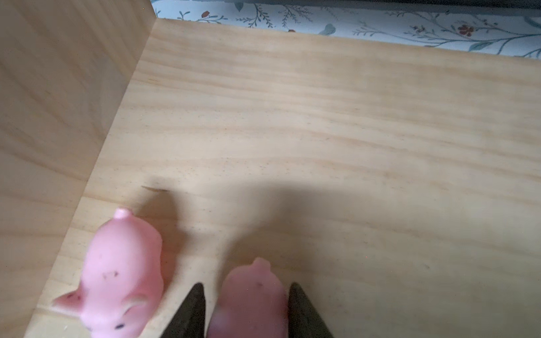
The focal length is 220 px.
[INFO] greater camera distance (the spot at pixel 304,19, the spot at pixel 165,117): The spot at pixel 304,19.
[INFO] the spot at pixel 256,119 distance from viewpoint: 0.138 m.
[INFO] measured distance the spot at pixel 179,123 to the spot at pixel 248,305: 0.102 m.
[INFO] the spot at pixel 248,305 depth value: 0.082 m.
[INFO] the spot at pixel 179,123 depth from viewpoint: 0.134 m.
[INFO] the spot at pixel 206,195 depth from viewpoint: 0.120 m.
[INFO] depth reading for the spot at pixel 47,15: 0.084 m.
